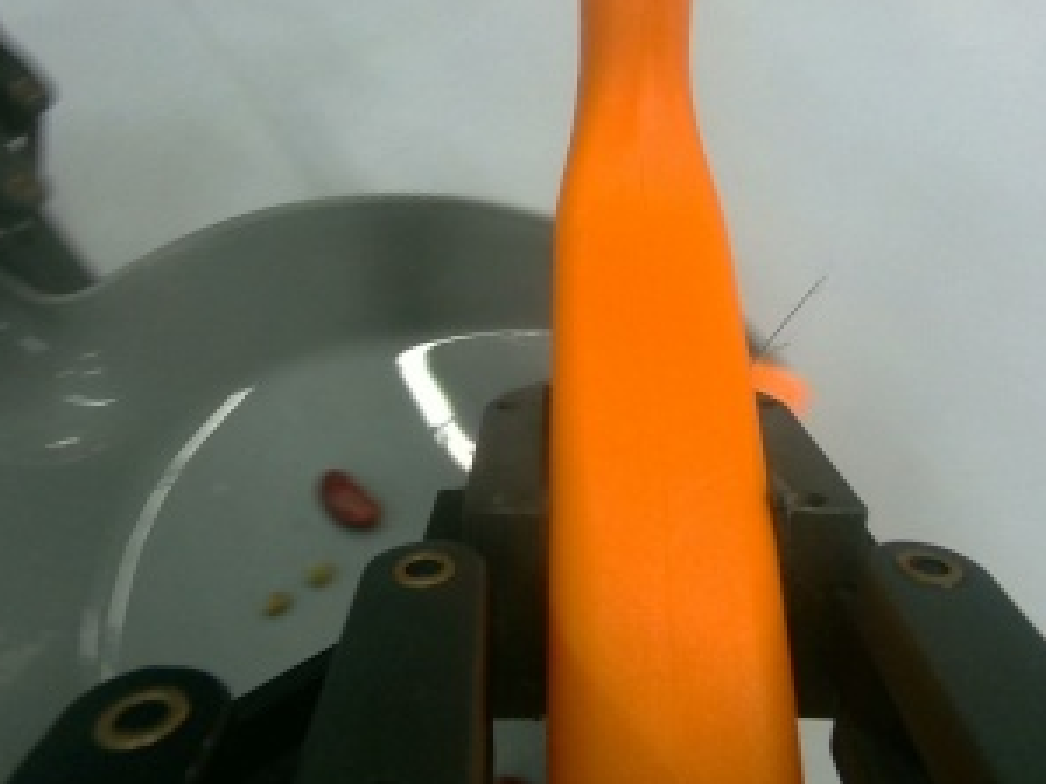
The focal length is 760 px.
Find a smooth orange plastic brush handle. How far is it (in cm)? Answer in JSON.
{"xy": [673, 750], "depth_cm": 6.6}
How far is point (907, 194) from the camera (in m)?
0.23
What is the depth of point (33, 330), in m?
0.17
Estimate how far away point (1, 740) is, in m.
0.14
